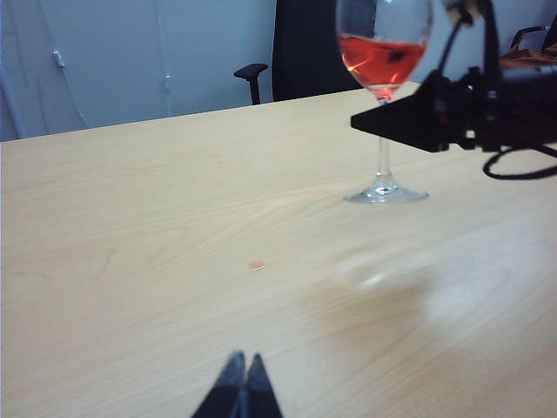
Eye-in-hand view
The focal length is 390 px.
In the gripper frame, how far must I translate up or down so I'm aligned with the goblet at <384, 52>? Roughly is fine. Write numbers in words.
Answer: up four centimetres
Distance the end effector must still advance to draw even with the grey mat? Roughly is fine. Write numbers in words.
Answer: can't see any grey mat
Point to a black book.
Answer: no black book visible
